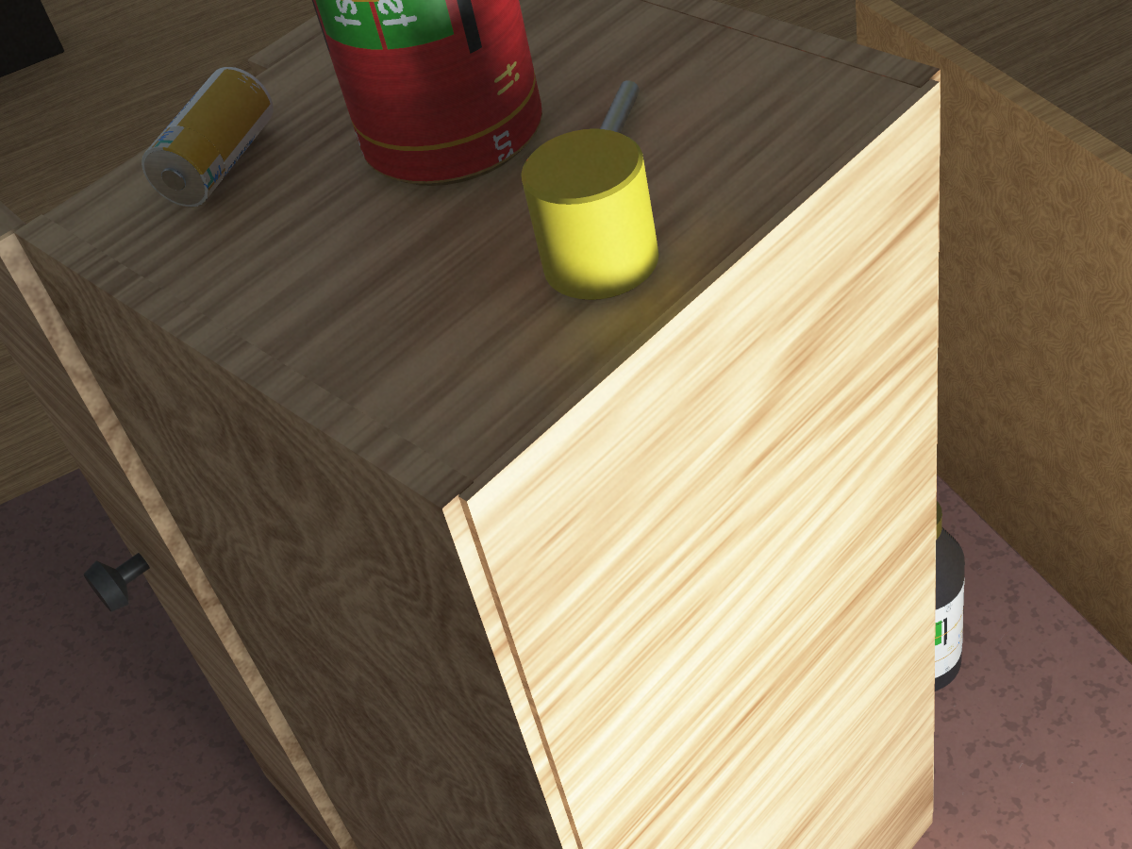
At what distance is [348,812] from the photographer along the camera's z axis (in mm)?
795

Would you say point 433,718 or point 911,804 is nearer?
point 433,718

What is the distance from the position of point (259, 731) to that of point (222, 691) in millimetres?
47

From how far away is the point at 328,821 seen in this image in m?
0.82

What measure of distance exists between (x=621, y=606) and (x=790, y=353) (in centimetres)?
10.3

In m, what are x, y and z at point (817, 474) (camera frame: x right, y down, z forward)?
(0.095, 0.019, 0.549)

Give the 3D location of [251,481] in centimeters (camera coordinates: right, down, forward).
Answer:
(-11.1, 2.0, 51.4)

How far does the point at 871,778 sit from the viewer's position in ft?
2.42

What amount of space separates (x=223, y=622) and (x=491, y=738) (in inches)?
9.20

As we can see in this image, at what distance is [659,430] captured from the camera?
17.90 inches

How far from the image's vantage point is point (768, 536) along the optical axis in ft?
1.77

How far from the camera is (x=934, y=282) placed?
1.823 ft

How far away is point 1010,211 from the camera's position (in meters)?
1.21

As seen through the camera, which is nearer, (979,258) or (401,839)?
(401,839)

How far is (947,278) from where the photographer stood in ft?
4.45

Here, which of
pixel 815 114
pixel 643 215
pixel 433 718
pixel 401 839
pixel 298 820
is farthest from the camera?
pixel 298 820

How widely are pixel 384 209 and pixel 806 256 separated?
14.3 centimetres

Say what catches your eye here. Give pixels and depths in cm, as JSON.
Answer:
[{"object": "battery", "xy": [208, 137], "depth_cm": 51.0}]
